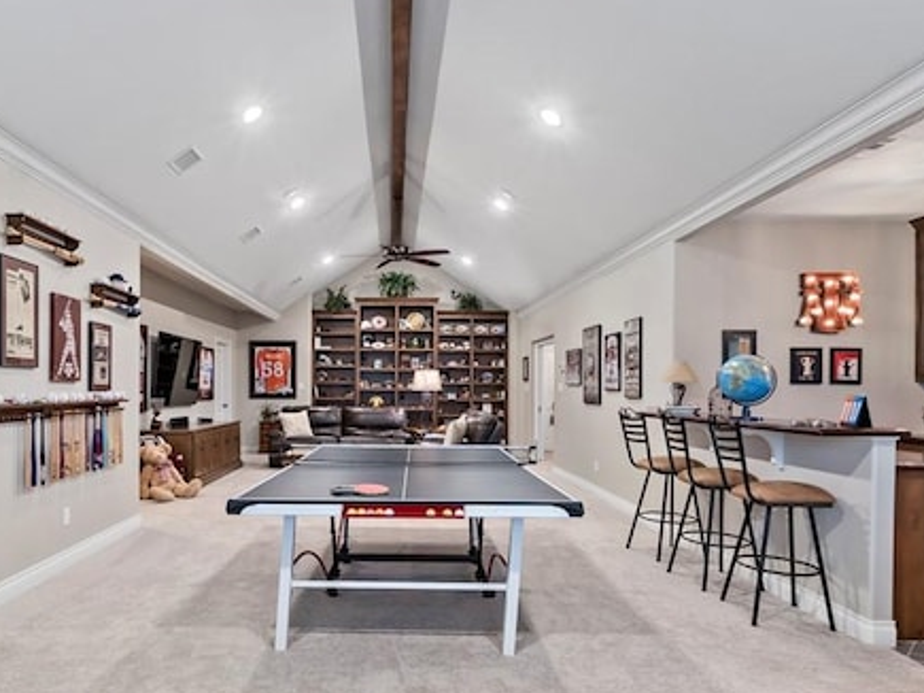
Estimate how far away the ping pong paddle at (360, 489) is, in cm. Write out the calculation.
Edge pixels: (331, 489), (389, 489)
Actual size ≈ 25.8 cm
Apparent size = 389 − 331 = 58 px
Focal length ≈ 650 px
Distance = focal length × actual size / apparent size = 650 × 25.8 / 58 = 289.1 cm
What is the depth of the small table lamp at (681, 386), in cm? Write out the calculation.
Edge pixels: (679, 360), (679, 406)
Actual size ≈ 34.9 cm
Apparent size = 406 − 360 = 46 px
Distance = focal length × actual size / apparent size = 650 × 34.9 / 46 = 493.2 cm
